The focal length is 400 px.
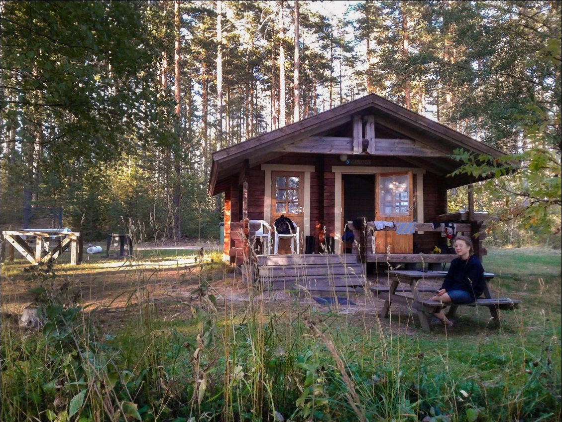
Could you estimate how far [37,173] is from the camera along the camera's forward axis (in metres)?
6.33

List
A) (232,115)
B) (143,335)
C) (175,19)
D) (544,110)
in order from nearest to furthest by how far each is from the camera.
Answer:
(544,110)
(143,335)
(175,19)
(232,115)

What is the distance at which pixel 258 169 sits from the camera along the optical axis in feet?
31.8

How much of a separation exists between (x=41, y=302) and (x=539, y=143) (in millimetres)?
2683

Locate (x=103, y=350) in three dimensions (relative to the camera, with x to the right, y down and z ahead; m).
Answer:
(-0.96, 0.76, 2.19)

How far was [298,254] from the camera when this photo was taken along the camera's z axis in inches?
283

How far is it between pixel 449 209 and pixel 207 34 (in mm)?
16088

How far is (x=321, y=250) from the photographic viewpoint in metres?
9.83

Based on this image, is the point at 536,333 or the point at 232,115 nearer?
the point at 536,333

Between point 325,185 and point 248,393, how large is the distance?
8.14 metres

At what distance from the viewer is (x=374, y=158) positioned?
10.1 meters

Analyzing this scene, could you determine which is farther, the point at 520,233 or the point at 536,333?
the point at 536,333

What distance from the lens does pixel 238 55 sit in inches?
936

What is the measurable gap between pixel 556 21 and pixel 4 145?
466 cm

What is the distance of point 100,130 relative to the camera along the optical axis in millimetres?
6002

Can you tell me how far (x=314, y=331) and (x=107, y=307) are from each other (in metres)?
1.42

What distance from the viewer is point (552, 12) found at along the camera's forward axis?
150 centimetres

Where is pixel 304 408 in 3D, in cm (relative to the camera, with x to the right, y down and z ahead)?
(10, 88, 179)

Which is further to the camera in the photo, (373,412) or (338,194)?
(338,194)

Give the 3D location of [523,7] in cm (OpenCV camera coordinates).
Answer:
(104, -88, 173)

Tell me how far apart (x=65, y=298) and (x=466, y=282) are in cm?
380

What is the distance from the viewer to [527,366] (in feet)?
7.22

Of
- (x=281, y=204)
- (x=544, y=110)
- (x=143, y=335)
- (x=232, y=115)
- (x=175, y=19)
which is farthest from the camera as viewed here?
(x=232, y=115)
